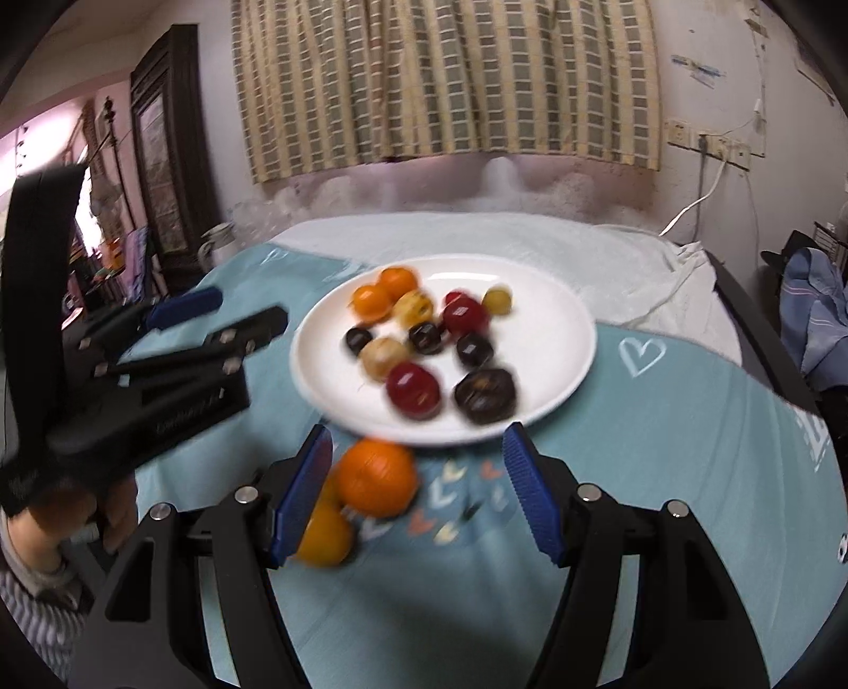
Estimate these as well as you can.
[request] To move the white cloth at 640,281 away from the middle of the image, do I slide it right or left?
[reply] Right.
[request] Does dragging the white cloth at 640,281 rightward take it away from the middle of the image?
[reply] Yes.
